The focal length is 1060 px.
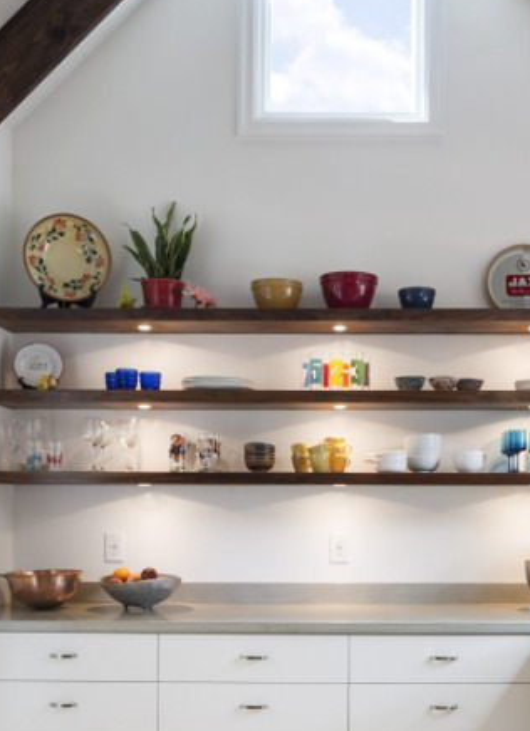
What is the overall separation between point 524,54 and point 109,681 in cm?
290

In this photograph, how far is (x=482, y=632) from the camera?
344cm

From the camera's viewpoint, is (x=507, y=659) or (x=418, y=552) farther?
(x=418, y=552)

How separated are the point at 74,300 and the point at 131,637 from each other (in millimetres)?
1347

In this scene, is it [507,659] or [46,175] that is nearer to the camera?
[507,659]

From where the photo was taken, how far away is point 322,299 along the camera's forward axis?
424cm

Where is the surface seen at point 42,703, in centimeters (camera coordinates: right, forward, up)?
(-76, 353, -115)

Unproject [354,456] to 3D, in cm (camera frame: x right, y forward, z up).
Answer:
(36, 416, -37)

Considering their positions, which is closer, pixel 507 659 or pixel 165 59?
pixel 507 659

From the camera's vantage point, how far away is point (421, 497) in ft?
13.6

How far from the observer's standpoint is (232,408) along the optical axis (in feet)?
13.8

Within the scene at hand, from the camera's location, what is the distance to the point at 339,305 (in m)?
4.00

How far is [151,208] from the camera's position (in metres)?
4.39

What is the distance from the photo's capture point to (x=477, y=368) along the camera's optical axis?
13.7ft

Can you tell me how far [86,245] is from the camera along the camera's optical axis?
4.23 m

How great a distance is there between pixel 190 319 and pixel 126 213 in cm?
62

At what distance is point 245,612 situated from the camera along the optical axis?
3779mm

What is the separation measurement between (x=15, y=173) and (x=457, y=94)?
1785 mm

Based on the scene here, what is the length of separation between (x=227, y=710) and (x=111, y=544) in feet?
3.24

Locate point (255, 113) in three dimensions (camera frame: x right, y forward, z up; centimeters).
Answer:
(-3, 442, 98)

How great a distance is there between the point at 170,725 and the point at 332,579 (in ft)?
3.12
